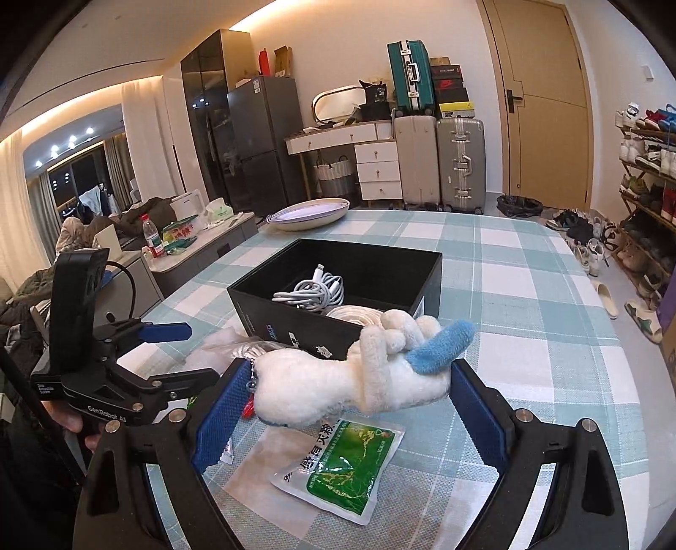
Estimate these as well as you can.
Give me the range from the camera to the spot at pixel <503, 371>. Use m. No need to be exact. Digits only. 0.20
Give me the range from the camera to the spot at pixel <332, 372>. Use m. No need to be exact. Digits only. 0.10
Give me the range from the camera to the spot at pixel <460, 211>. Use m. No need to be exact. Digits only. 1.77
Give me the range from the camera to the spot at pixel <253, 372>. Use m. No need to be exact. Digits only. 0.11
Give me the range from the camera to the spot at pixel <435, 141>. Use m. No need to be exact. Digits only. 1.56
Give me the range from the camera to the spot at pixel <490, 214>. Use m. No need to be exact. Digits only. 1.70
